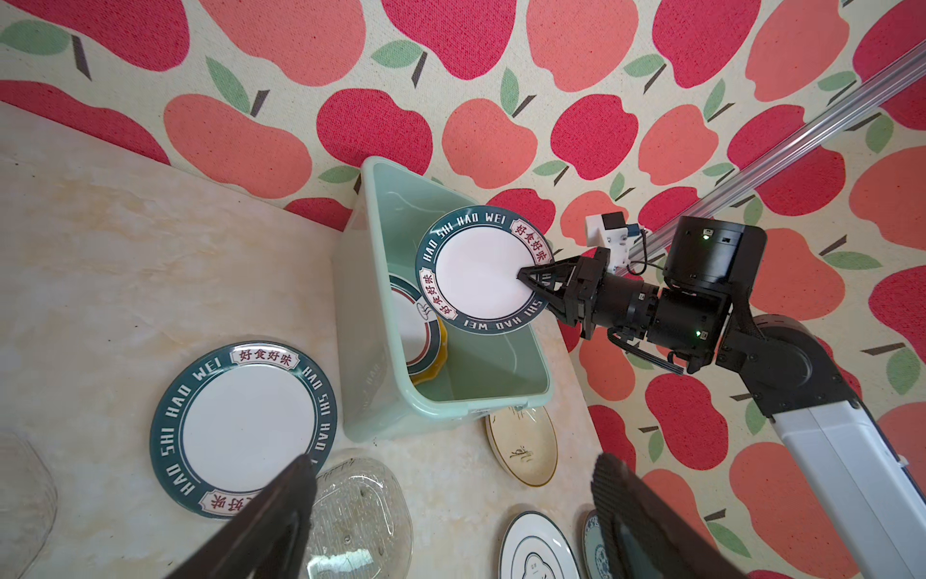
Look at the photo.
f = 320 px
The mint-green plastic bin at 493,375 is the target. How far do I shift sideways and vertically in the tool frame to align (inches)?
right: 2.6 in, down: 10.7 in

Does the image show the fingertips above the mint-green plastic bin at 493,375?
no

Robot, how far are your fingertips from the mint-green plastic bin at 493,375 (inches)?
17.5 in

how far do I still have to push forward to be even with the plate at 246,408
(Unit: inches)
8.7 in

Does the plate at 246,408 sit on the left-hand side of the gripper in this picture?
yes

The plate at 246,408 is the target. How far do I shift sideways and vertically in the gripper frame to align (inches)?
left: 9.6 in, down: 8.1 in

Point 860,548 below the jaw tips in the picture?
yes

